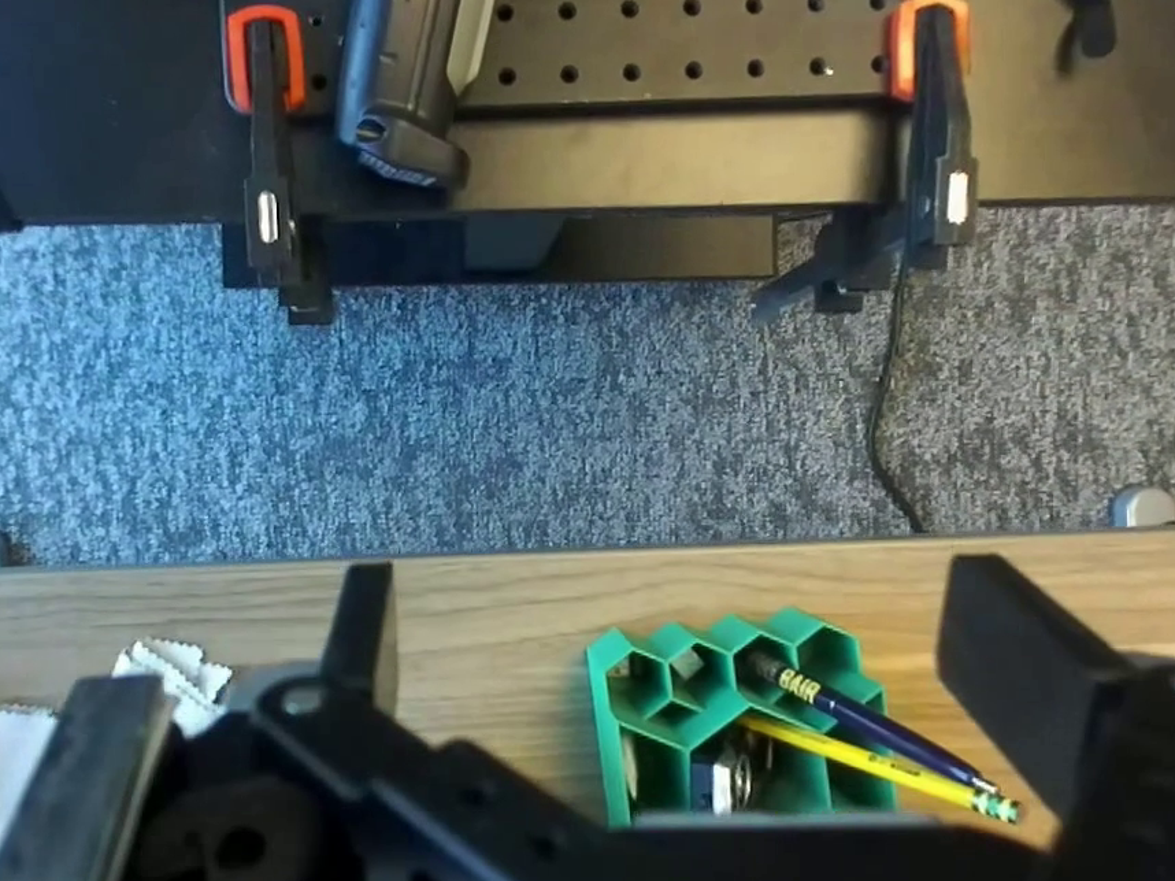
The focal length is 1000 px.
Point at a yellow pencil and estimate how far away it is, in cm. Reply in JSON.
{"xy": [994, 806], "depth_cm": 31.8}
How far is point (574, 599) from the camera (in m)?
0.442
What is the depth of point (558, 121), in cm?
41.9
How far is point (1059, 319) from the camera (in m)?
1.215
